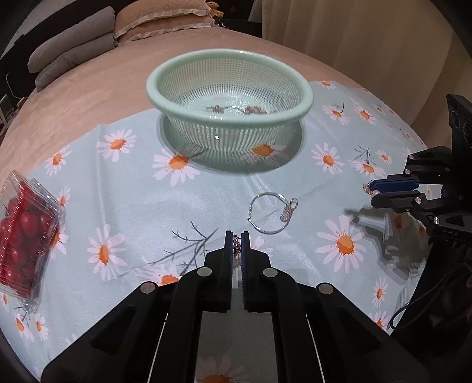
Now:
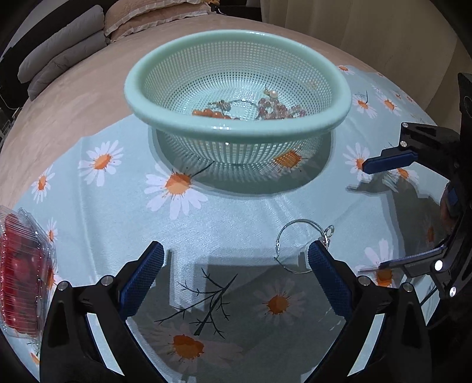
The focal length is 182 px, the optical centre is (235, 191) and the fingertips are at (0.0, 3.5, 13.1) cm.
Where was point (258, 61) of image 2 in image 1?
[247, 76]
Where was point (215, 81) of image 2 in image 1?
[212, 90]
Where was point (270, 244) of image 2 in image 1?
[244, 208]
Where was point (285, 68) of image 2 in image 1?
[268, 82]
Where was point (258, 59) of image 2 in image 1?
[248, 75]
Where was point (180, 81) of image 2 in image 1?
[187, 87]
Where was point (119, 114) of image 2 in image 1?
[133, 110]
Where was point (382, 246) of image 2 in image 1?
[342, 220]
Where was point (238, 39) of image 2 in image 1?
[233, 57]
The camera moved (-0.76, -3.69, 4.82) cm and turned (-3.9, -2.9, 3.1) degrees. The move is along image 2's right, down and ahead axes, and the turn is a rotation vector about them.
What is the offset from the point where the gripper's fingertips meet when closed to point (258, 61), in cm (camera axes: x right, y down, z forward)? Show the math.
Same point in image 1: (247, 76)
Lens distortion: too large to triangulate
Depth by eye: about 20.3 cm
Right of the camera: about 3.1 cm
Down from the camera: about -18.0 cm
From the fingertips = (right, down, depth) - fingertips = (3.1, -18.0, 20.3) - (0.0, 3.5, 13.1) = (3.1, -21.5, 7.2) cm
Would closing now pinch that exact spot? no
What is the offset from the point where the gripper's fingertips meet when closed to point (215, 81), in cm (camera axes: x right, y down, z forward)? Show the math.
Same point in image 1: (212, 90)
Lens distortion: too large to triangulate
Depth by eye: about 22.1 cm
Right of the camera: about -2.9 cm
Down from the camera: about -15.4 cm
From the fingertips = (right, down, depth) - fingertips = (-2.9, -15.4, 22.1) - (0.0, 3.5, 13.1) = (-2.9, -18.9, 9.0) cm
Would closing now pinch that exact spot? no
